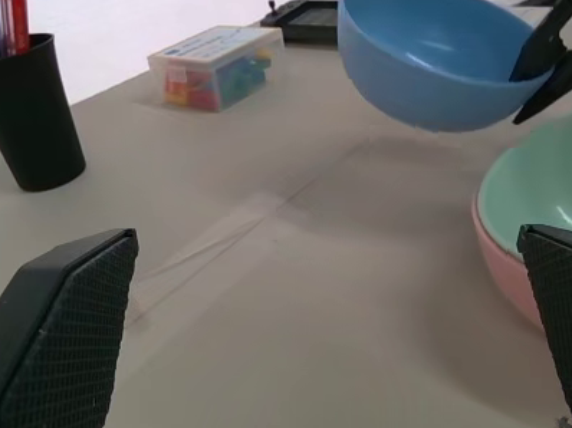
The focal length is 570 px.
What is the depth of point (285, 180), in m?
0.436
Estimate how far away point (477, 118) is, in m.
0.326
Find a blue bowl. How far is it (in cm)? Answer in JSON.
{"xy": [429, 49], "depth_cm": 41.2}
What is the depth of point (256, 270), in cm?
34.3
